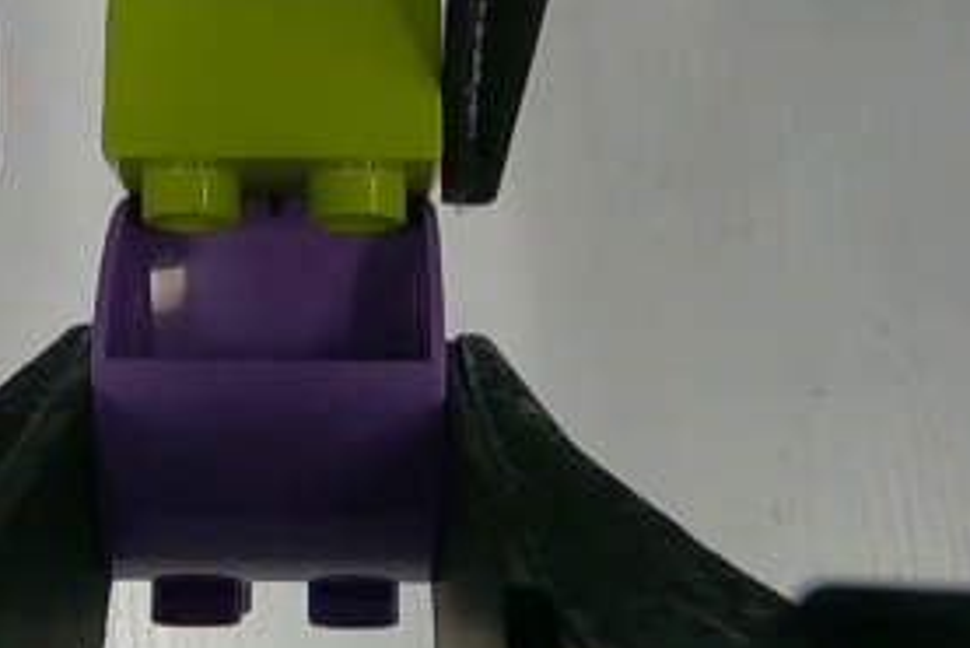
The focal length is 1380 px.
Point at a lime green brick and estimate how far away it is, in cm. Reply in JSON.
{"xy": [253, 82], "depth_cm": 12.6}
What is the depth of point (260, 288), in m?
0.129
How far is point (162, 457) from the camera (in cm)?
12.0
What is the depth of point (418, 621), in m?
0.370
